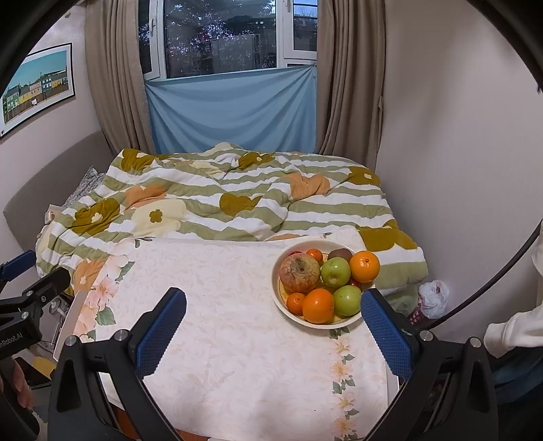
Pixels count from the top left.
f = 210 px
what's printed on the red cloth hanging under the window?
the cloth hanging under the window is blue, not red, and it looks plain with no print.
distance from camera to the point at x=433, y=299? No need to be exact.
Roughly 23 inches
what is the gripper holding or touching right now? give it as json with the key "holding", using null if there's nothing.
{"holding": null}
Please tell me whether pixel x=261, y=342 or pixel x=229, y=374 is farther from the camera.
Pixel x=261, y=342
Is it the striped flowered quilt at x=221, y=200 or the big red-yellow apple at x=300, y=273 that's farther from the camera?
The striped flowered quilt
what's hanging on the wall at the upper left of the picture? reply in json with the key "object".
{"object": "framed picture of a row of buildings"}
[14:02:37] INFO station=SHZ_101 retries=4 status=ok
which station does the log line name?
the log line names station SHZ_101.
